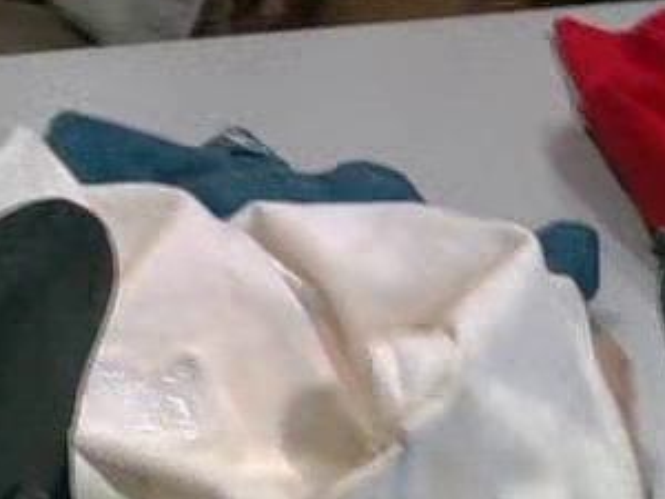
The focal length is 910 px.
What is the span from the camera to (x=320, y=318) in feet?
0.755

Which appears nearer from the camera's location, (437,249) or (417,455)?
(417,455)

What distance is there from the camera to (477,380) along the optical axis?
8.09 inches

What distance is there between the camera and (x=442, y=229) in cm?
25.8

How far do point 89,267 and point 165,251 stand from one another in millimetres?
136

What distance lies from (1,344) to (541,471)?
0.510ft

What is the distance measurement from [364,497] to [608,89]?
15.61 inches

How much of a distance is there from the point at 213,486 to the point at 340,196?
0.223 metres

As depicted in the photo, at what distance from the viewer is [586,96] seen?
21.18 inches

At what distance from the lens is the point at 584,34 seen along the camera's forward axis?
2.277 feet

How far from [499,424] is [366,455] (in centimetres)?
3.7

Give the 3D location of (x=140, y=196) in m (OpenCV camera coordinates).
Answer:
(-0.053, -0.015, 0.248)

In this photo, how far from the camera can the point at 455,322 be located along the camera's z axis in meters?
0.211

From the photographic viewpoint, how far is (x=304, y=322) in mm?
220

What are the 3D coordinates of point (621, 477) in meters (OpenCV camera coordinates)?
(0.071, 0.056, 0.228)

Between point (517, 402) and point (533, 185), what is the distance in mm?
295

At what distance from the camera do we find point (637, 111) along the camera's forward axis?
1.580 feet

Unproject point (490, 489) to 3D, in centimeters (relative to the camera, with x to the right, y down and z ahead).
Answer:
(3.3, 4.9, 19.1)

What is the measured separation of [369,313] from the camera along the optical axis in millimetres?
229

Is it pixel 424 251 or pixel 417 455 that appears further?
pixel 424 251
